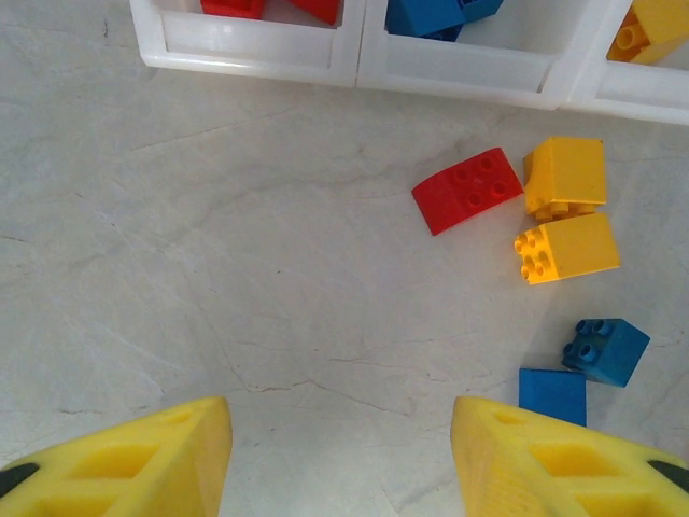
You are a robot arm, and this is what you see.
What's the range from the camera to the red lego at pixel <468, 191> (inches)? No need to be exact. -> 10 in
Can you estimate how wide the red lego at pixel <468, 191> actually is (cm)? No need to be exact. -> 3 cm
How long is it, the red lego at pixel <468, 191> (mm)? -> 59 mm
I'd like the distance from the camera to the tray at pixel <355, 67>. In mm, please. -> 233 mm
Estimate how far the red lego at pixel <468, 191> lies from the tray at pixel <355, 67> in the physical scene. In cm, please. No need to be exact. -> 9 cm
